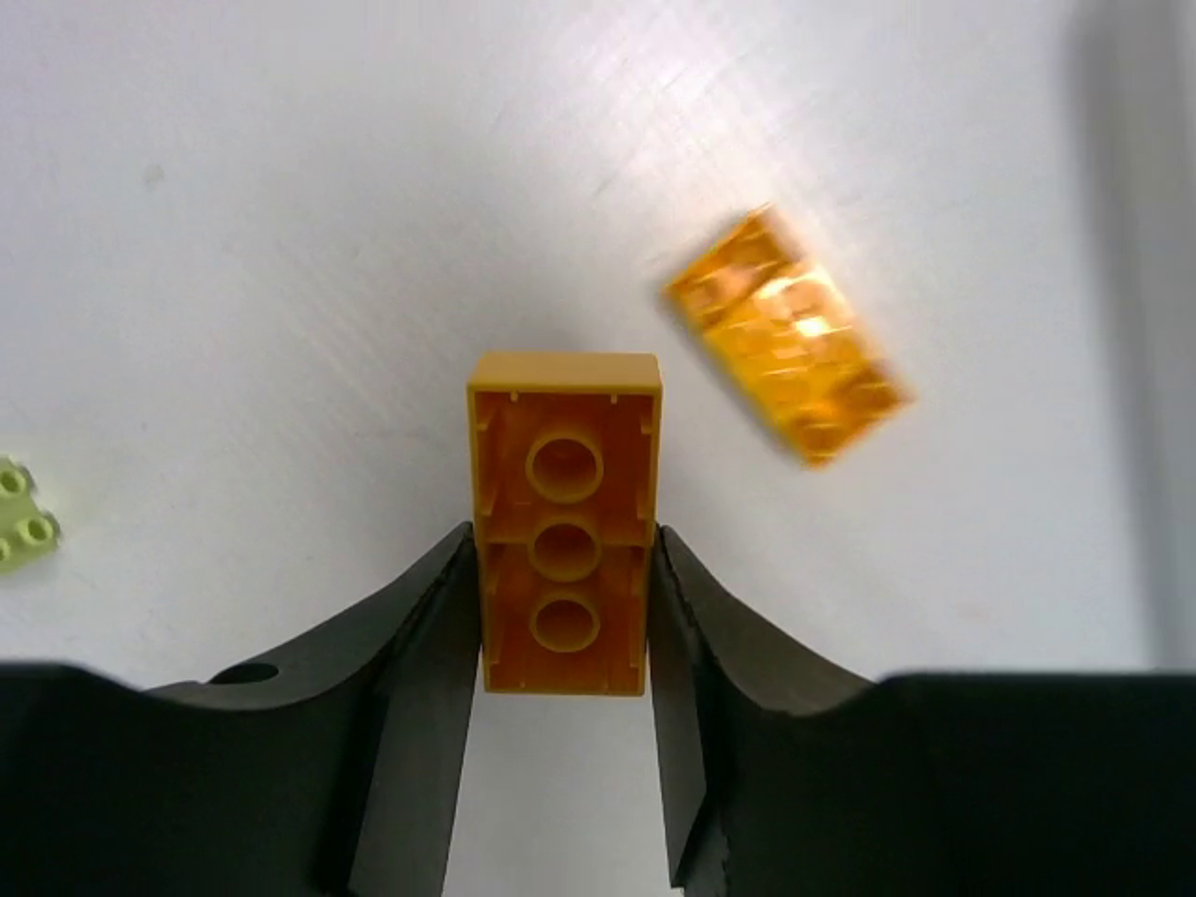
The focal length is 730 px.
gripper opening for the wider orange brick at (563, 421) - 3.4 centimeters
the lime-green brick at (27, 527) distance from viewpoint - 21.4 centimeters
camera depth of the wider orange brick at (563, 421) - 13.6 centimeters
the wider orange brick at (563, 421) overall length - 7.0 centimeters
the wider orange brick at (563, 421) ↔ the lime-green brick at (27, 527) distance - 18.3 centimeters
